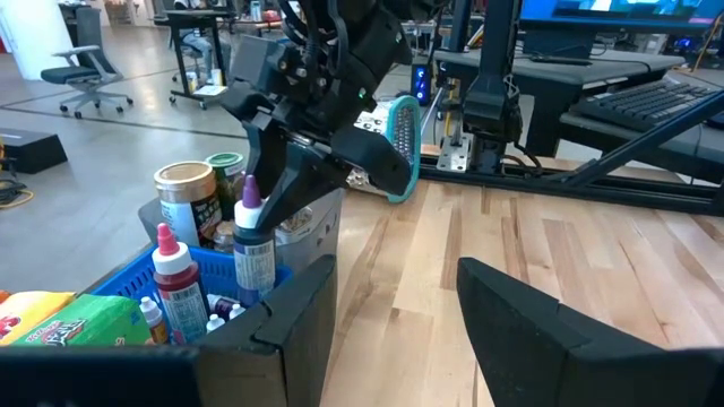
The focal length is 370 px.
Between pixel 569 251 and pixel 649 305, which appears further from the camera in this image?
pixel 569 251

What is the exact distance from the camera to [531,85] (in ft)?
2.750

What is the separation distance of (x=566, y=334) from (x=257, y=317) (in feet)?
0.179

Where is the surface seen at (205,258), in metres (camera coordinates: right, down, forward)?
(-0.159, 0.051, 0.363)

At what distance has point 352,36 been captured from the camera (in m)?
0.280

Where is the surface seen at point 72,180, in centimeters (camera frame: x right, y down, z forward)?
(-199.8, -18.1, 247.8)

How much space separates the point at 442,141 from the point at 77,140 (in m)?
3.536

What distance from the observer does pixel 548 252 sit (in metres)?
0.468

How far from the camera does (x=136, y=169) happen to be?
2639 mm

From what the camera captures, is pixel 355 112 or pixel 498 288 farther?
pixel 355 112

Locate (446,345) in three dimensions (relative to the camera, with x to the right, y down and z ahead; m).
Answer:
(0.076, 0.129, 0.341)

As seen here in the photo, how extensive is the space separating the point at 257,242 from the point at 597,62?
3.299 feet

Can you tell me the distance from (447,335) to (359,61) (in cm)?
26.0

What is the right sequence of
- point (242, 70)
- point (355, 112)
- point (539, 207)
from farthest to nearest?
1. point (539, 207)
2. point (355, 112)
3. point (242, 70)

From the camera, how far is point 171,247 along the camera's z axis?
292mm

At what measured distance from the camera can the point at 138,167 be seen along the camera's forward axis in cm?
265.8

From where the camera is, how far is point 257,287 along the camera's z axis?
31.2 centimetres

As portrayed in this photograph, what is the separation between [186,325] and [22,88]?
18.504 feet

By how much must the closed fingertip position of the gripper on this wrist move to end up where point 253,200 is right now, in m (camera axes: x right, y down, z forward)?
(-0.097, -0.024, 0.178)

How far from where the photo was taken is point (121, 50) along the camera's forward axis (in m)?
5.193

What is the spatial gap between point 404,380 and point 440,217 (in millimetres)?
277

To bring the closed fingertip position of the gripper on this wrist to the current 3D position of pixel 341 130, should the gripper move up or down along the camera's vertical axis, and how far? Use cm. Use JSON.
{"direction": "up", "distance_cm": 7.3}

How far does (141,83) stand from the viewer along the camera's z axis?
4.658 m

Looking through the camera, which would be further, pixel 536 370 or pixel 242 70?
pixel 242 70

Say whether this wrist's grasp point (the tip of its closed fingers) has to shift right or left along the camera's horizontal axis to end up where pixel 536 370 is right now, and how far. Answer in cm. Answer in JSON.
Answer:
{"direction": "right", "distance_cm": 2.1}

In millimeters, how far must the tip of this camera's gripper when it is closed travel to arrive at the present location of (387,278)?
319

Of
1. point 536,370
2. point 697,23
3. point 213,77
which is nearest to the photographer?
point 536,370
